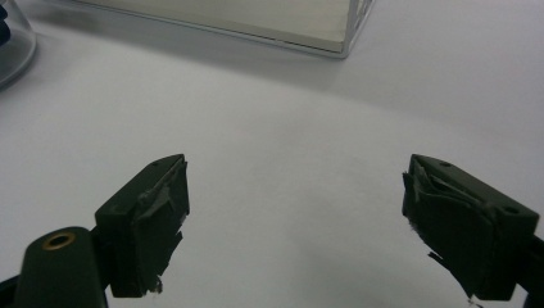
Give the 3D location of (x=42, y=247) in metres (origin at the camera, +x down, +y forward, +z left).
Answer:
(0.020, 0.061, 0.050)

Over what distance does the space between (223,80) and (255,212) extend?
0.394 feet

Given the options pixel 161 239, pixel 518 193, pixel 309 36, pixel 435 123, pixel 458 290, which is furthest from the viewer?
pixel 309 36

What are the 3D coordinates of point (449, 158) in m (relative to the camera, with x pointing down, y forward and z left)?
(0.002, 0.176, -0.114)

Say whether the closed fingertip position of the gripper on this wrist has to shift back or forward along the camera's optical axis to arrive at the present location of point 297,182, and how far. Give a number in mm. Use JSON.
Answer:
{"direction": "forward", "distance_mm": 64}

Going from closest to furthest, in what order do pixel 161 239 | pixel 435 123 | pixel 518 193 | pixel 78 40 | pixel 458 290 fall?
pixel 161 239 → pixel 458 290 → pixel 518 193 → pixel 435 123 → pixel 78 40

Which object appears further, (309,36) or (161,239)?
(309,36)

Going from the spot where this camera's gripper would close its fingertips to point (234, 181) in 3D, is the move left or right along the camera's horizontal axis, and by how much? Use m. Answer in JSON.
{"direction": "left", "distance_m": 0.033}

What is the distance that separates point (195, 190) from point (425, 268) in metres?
0.139

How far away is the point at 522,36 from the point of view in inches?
9.04

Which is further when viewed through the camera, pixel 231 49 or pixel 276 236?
pixel 231 49

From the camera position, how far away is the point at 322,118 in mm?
201

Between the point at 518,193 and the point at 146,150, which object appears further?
the point at 146,150

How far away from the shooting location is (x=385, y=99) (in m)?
0.206

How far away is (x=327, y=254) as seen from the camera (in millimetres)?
152

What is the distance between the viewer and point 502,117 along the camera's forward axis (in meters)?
0.188

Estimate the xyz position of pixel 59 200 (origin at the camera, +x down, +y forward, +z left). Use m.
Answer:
(0.030, 0.182, 0.139)

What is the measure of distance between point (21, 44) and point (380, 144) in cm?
36.0

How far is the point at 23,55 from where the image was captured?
27.3 centimetres

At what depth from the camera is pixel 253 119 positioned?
206mm

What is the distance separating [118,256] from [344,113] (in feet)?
0.564

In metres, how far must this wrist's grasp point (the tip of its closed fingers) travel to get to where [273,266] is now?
0.065

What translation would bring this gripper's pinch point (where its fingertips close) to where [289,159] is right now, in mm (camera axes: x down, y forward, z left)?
(-5, 73, -3)

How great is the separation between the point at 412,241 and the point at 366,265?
0.097ft

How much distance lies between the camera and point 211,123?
8.19 inches

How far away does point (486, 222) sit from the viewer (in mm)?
65

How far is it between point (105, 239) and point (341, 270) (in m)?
0.120
